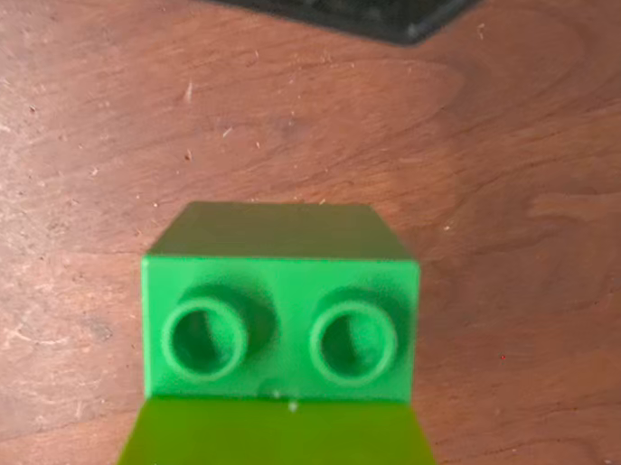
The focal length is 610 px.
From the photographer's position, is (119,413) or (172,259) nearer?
(172,259)

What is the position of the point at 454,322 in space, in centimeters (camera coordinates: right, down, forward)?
(4.8, 3.0, 21.2)

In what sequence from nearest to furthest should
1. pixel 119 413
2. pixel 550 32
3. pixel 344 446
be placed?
pixel 344 446 < pixel 550 32 < pixel 119 413

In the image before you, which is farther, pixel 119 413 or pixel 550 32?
pixel 119 413

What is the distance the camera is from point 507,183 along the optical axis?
203 mm

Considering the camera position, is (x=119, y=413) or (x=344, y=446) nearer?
(x=344, y=446)

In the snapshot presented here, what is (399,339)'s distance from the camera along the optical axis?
0.09 m

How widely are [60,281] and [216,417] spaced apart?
14.6 centimetres

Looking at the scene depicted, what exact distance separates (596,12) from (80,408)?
8.31 inches

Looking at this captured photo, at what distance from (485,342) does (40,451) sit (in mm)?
167

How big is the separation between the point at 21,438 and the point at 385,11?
0.678 ft

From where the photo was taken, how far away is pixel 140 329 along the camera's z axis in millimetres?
210

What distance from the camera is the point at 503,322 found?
0.21 metres

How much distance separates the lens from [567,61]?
0.20 metres

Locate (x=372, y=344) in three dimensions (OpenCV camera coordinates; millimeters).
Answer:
(8, 15, 85)

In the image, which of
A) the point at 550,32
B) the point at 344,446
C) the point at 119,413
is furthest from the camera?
the point at 119,413

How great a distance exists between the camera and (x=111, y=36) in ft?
0.63

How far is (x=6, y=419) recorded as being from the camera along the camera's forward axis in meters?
0.22

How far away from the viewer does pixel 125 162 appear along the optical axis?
0.20 meters

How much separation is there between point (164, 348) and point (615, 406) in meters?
0.19

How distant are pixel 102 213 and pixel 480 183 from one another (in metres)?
0.13

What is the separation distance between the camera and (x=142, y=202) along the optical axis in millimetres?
202

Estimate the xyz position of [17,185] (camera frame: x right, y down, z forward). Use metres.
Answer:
(-0.099, -0.014, 0.200)
